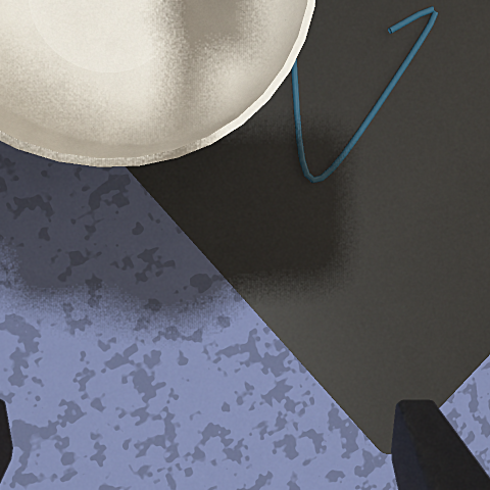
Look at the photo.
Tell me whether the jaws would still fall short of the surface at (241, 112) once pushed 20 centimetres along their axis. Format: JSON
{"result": false}
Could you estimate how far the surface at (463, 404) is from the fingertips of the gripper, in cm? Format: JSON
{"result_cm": 25.7}
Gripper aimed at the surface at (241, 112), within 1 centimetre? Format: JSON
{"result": false}
